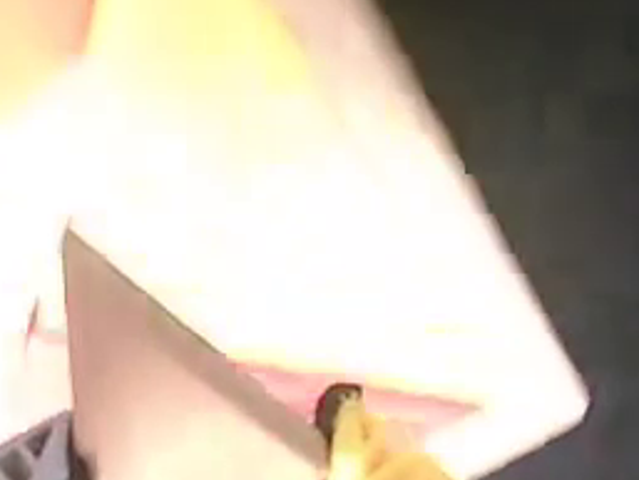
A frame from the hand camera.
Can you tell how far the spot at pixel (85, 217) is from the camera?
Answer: 15.3 cm
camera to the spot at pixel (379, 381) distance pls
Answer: 16.9 cm
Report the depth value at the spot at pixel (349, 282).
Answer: 16.2 cm
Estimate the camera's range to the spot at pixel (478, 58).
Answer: 15.5 cm
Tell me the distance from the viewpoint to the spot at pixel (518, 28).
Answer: 15.4 cm
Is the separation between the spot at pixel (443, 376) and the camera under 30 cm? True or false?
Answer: True
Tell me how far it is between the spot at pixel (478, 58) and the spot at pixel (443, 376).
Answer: 4.7 cm
